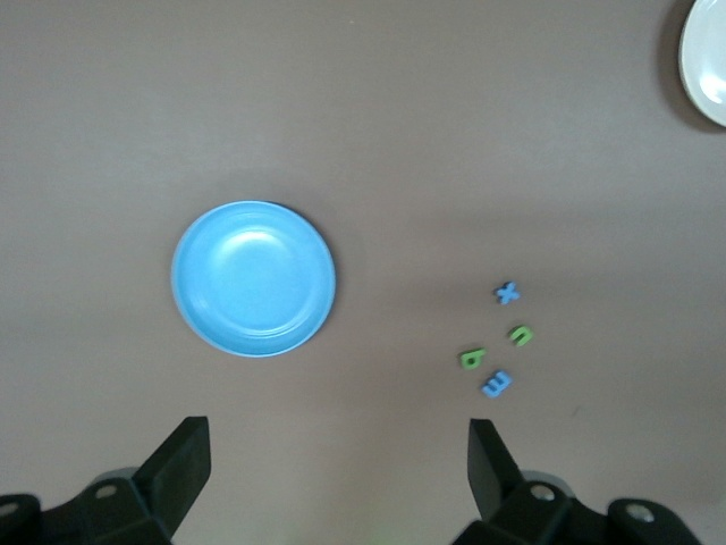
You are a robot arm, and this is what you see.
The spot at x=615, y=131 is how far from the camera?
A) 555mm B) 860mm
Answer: A) 555mm
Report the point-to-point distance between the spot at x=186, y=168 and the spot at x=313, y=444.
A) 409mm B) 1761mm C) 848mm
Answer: A) 409mm
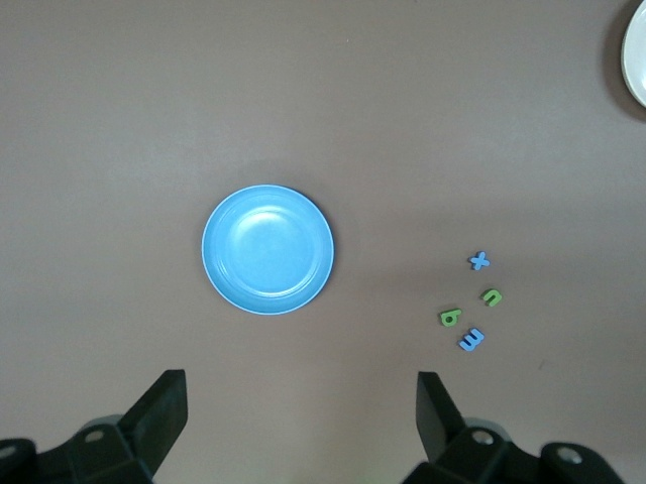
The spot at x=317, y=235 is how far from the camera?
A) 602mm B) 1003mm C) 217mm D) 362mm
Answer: A) 602mm
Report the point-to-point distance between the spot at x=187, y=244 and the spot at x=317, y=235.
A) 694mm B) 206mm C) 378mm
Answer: B) 206mm
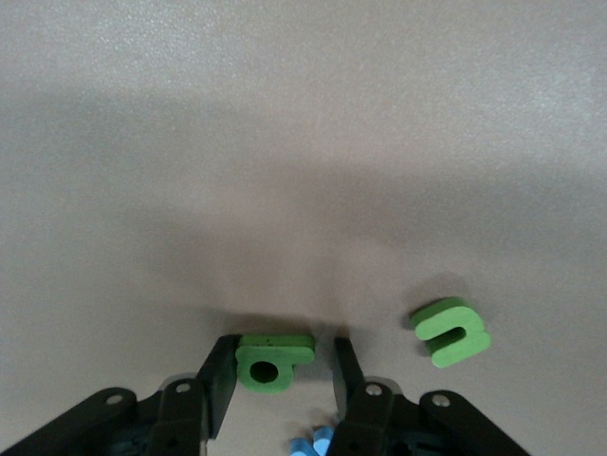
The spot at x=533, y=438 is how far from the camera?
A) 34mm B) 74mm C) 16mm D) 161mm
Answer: D) 161mm
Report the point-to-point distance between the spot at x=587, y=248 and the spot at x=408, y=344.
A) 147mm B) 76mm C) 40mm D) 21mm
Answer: B) 76mm
